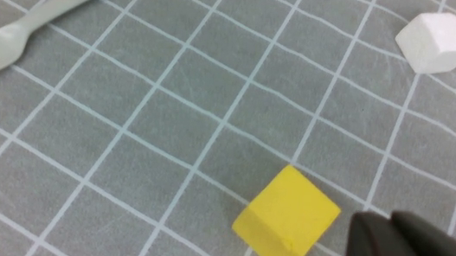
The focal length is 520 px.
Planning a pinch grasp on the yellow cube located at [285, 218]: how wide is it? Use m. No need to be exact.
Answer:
0.04 metres
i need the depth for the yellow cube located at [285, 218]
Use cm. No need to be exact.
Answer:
25 centimetres
